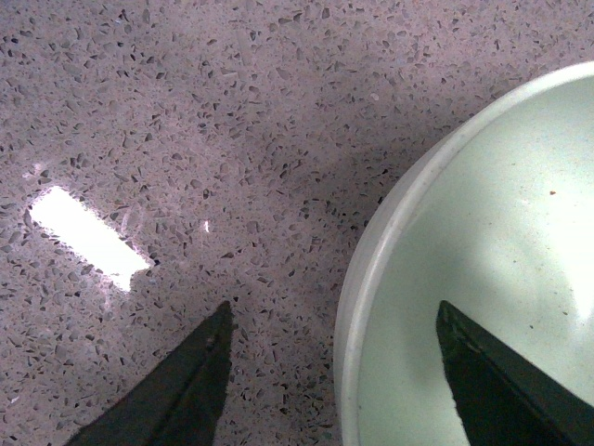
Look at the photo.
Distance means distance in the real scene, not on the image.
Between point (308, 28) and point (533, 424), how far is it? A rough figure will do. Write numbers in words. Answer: twelve centimetres
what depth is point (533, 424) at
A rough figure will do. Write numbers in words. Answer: seven centimetres
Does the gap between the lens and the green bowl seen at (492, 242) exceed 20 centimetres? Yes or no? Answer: no
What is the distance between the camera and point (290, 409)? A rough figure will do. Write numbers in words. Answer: twelve centimetres
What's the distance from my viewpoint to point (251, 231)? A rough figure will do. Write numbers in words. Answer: twelve centimetres
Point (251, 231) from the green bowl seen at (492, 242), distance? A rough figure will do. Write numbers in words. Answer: eight centimetres
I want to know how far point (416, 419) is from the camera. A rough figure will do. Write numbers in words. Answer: twelve centimetres
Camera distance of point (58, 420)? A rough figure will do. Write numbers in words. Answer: eleven centimetres
